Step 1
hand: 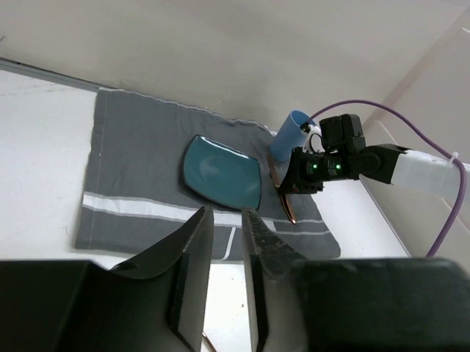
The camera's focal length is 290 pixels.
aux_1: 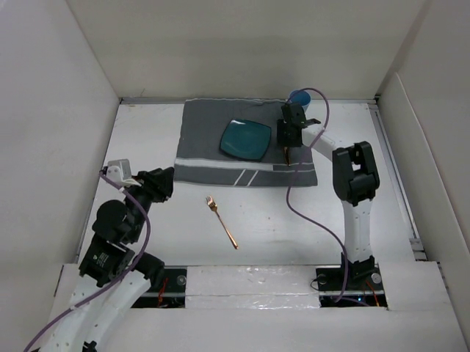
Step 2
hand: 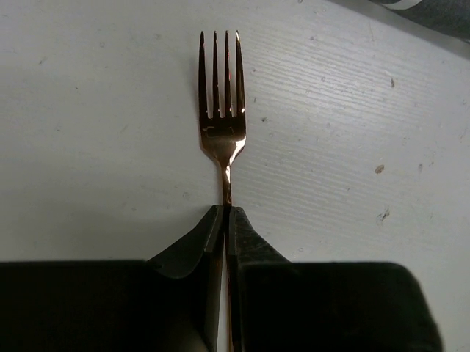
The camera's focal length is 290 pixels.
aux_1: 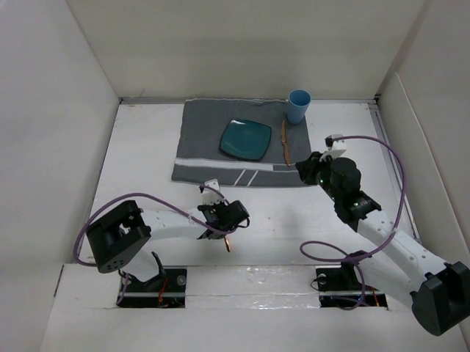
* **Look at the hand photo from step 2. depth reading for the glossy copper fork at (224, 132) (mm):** 144
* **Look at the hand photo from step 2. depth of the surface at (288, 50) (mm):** 145
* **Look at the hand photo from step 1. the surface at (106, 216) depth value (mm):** 449
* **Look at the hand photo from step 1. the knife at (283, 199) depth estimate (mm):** 685
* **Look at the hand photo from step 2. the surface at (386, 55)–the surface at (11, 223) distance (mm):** 209
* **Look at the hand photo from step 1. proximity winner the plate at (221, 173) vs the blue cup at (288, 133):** plate
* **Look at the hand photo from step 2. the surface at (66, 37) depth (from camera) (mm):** 133
